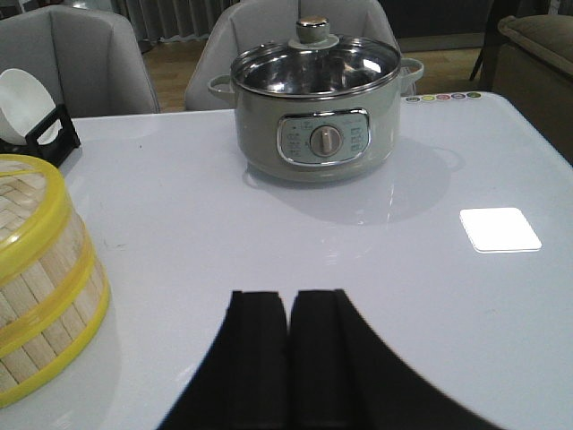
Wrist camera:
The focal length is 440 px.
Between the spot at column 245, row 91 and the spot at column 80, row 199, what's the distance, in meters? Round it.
0.29 m
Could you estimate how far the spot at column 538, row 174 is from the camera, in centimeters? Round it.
61 cm
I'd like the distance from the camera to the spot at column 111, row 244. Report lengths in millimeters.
555 mm
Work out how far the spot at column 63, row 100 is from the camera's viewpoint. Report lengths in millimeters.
1006 mm
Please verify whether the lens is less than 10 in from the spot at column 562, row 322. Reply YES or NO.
NO
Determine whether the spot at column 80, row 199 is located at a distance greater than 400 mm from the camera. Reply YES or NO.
YES
